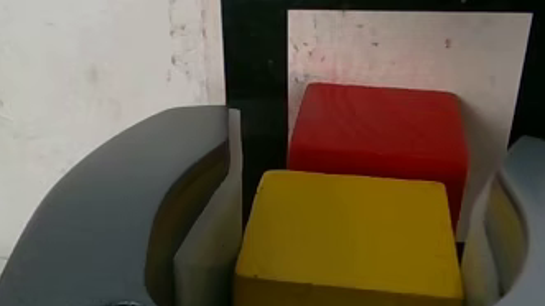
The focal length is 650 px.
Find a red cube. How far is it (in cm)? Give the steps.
Pixel: (376, 132)
Edges: (299, 116), (469, 163)
Apparent span = sqrt((469 - 299)^2 + (163 - 116)^2) = 176 px
Actual span: about 4.2 cm
Depth = focal length * actual span / apparent span = 650 * 4.2 / 176 = 15.5 cm
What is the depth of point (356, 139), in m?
0.147
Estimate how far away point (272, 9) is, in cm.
17.1
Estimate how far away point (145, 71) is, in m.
0.188
